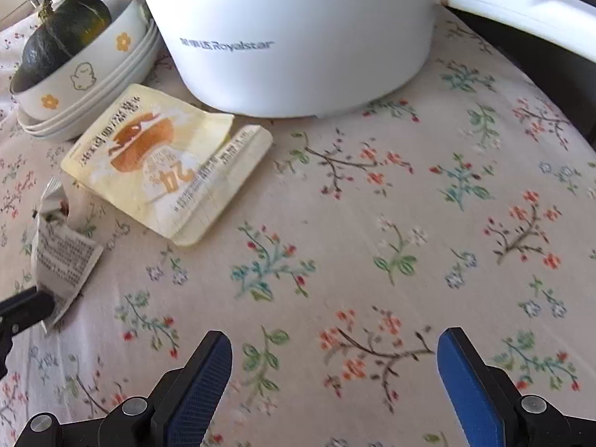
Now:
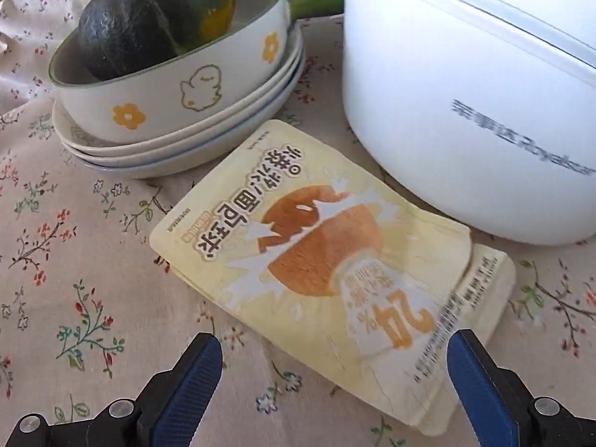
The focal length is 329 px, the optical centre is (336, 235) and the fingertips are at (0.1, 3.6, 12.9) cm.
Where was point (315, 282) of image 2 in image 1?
[131, 164]
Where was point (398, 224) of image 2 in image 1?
[188, 124]
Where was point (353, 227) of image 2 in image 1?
[158, 131]
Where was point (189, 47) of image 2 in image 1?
[74, 55]
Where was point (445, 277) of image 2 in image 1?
[209, 147]
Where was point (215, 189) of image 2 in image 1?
[94, 130]
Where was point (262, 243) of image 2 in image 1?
[110, 151]
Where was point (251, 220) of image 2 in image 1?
[108, 141]
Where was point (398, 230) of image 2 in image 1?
[187, 127]
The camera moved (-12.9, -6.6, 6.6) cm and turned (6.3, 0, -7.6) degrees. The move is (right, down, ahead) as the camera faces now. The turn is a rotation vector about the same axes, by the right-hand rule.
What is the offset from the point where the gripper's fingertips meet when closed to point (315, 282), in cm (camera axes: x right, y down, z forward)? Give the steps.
In image 1: (131, 164)
Lens distortion: too large to triangulate
Depth by eye: about 13.4 cm
Right of the camera = (x - centre x) * depth / focal length = (315 - 336) * 13.4 / 329 = -0.9 cm
Down from the camera = (y - centre y) * depth / focal length = (282 - 235) * 13.4 / 329 = 1.9 cm
Offset = (right, down, depth) - fingertips = (-0.9, 1.9, 13.4) - (0.1, 3.6, 12.9) = (-1.0, -1.7, 0.5) cm
Is that point where the fingertips would close? maybe
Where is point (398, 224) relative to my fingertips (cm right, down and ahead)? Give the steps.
In image 1: (188, 124)
Lens distortion: too large to triangulate
Depth by eye: about 15.3 cm
Right of the camera = (x - centre x) * depth / focal length = (398 - 336) * 15.3 / 329 = 2.9 cm
Down from the camera = (y - centre y) * depth / focal length = (224 - 235) * 15.3 / 329 = -0.5 cm
Offset = (right, down, depth) - fingertips = (2.9, -0.5, 15.3) - (0.1, 3.6, 12.9) = (2.8, -4.1, 2.4) cm
Is that point where the fingertips would close? no
